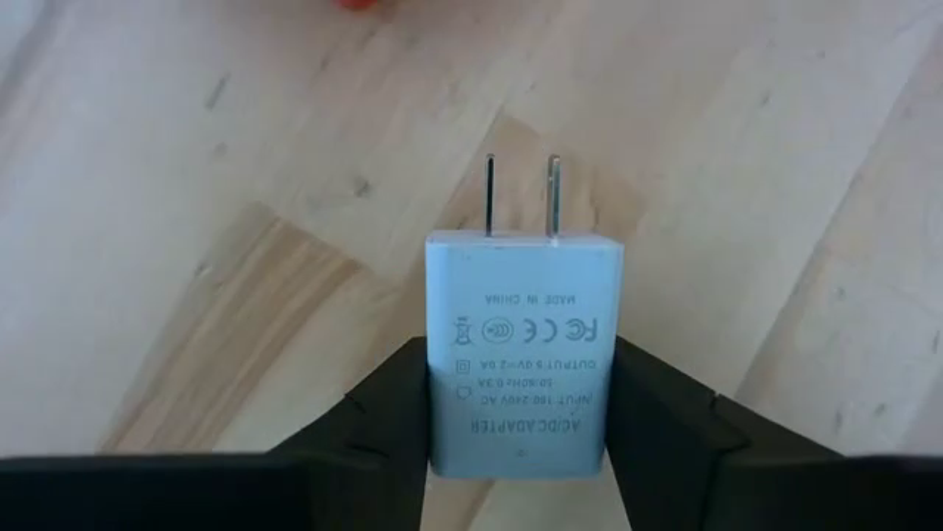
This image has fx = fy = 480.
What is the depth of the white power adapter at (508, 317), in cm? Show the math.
Physical span ≈ 3.4 cm
Endpoints: (428, 317), (616, 317)
Span in the image = 616 − 428 = 188 px
Distance from the camera = focal length × physical span ÷ span in the image = 480 × 3.4 ÷ 188 = 8.7 cm
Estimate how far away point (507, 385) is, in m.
0.086
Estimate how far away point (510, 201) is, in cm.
11.7
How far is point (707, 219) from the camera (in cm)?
12.1
